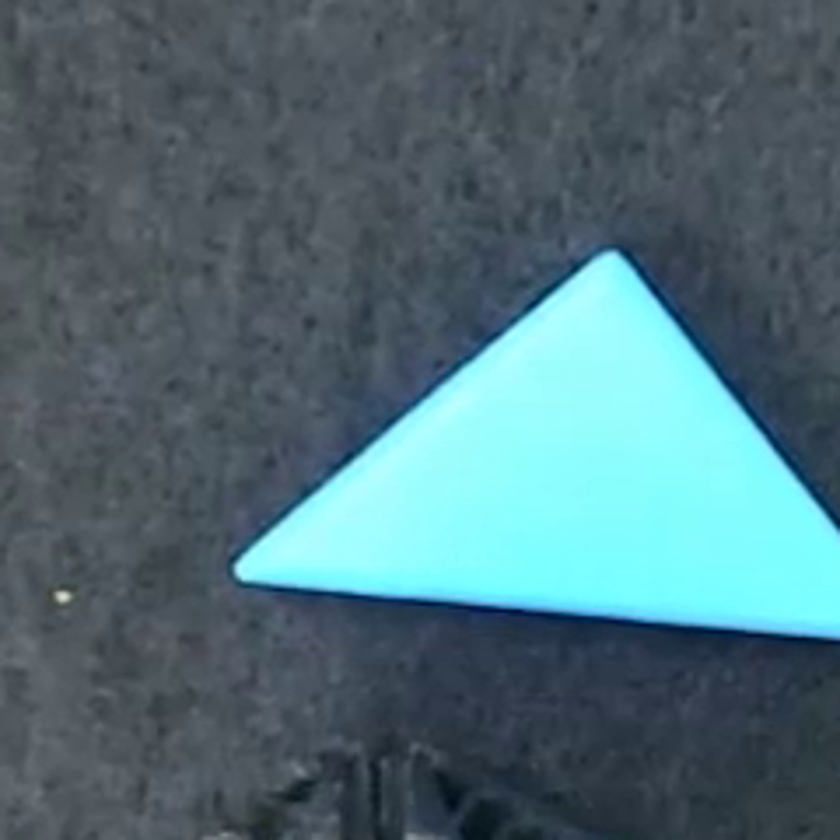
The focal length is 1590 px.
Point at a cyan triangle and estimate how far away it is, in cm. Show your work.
Pixel: (593, 491)
Endpoints: (574, 614), (609, 248)
Span in the image = sqrt((609 - 574)**2 + (614 - 248)**2) = 368 px
Real span ~ 2.5 cm
Depth = focal length * real span / span in the image = 1590 * 2.5 / 368 = 10.8 cm
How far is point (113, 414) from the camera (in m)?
0.117
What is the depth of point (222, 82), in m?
0.111
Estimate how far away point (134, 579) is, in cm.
11.9
